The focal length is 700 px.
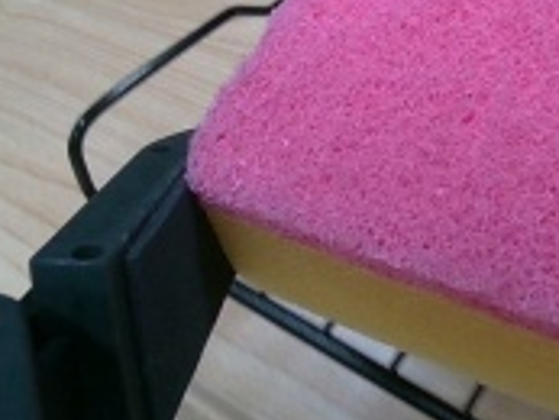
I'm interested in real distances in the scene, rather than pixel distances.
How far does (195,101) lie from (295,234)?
189mm

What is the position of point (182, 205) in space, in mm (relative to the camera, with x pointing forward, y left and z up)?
(83, 10, 1)

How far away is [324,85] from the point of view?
8.4 cm

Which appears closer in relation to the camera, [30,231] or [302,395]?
[302,395]

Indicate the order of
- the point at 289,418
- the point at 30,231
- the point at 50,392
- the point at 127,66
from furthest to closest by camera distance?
the point at 127,66 → the point at 30,231 → the point at 289,418 → the point at 50,392

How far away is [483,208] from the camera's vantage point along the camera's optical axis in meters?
0.073

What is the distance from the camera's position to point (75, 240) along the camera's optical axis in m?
0.075

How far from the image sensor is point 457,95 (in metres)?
0.080

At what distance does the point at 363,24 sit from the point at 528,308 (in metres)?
0.041

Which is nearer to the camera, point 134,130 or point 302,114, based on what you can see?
point 302,114

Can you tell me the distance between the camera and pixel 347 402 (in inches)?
7.17

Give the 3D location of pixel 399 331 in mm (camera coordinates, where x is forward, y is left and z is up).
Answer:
(82, -14, -14)

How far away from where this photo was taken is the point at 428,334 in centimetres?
7.9

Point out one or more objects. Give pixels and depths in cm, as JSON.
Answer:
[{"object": "sponge", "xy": [537, 66], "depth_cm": 7.9}]

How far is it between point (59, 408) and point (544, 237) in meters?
0.050

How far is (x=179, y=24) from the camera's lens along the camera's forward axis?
0.290 metres

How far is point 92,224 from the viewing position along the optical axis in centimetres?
7.8
